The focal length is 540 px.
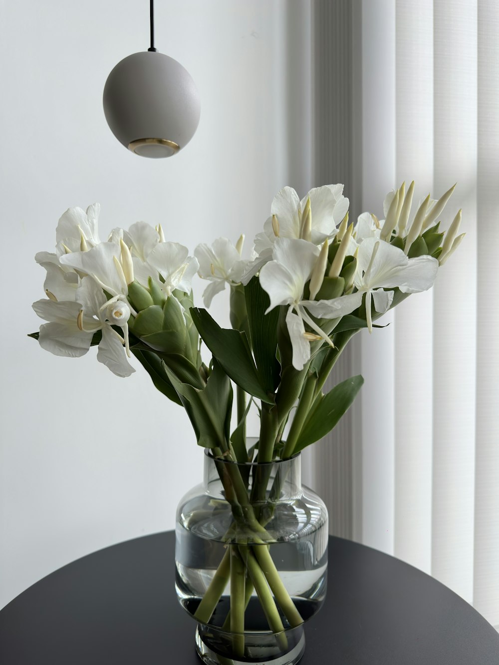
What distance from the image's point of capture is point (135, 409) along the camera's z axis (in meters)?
1.28

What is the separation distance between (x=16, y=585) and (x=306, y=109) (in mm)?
1349

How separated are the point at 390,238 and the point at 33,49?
966 millimetres

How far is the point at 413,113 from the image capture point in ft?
3.78

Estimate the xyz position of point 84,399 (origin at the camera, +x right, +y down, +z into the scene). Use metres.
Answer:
(-0.37, 0.15, 1.22)

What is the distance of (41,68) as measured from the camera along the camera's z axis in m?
1.12

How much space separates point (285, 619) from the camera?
584mm

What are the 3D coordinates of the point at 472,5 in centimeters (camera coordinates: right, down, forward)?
(45, -66, 108)

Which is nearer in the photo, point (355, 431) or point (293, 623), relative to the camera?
point (293, 623)

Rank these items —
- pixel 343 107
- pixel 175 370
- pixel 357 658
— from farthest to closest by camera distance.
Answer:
pixel 343 107
pixel 357 658
pixel 175 370

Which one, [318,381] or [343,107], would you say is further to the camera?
[343,107]

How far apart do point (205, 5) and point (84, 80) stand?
1.19ft

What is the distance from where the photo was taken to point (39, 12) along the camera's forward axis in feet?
3.66

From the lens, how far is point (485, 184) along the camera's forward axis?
1.10 meters

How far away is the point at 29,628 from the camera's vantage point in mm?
715

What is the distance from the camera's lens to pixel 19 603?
2.54 feet

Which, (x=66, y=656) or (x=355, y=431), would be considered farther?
(x=355, y=431)

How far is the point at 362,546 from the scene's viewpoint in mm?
964

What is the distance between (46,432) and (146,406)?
0.76ft

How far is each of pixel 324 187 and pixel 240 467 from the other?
306 millimetres

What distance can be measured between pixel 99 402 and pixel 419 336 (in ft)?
2.40

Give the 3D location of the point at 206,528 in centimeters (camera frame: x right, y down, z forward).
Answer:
(-5, 22, 60)

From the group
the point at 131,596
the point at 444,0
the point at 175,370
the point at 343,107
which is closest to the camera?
the point at 175,370
